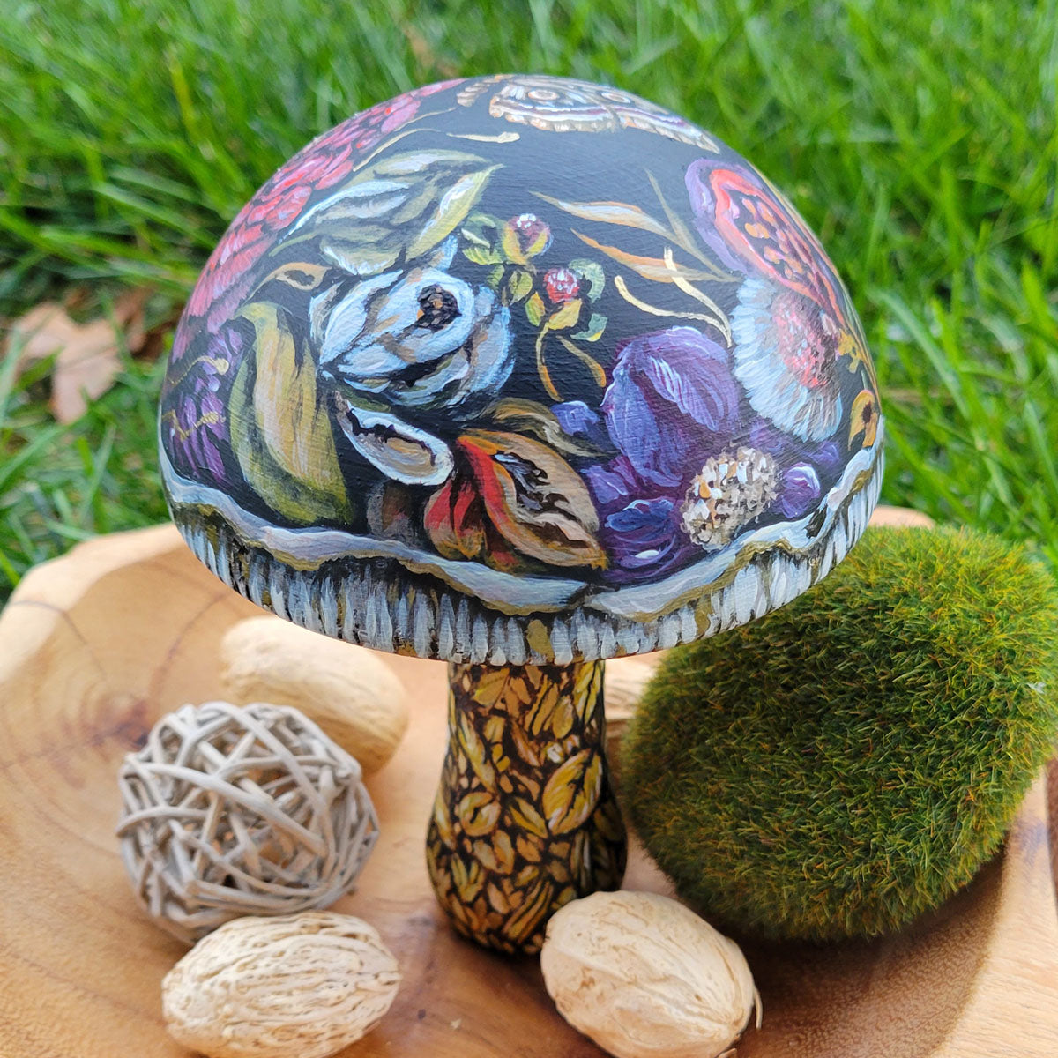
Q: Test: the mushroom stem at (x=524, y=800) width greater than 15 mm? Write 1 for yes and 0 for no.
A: 1
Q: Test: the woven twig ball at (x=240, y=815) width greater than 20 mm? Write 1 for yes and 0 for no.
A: 1
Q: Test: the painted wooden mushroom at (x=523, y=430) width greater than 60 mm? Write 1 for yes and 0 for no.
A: 1
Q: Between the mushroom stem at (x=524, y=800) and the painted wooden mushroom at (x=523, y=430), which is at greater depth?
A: I'd go with the mushroom stem.
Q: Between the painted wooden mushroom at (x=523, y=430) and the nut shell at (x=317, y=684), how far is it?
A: Just about 12.2 cm.
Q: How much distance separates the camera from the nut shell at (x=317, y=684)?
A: Close to 35.8 cm.
